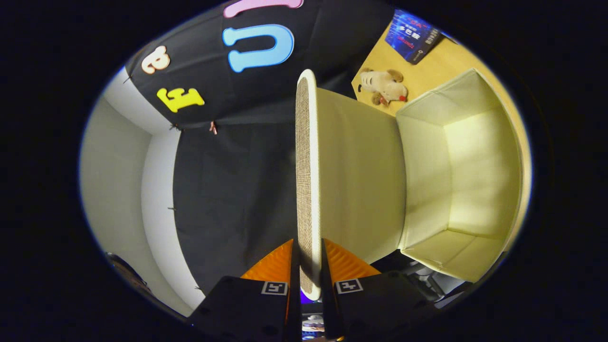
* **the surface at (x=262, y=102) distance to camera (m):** 0.899
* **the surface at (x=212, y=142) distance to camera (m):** 0.992
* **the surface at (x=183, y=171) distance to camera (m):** 0.935
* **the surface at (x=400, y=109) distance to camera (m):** 0.203
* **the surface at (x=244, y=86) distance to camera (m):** 0.711
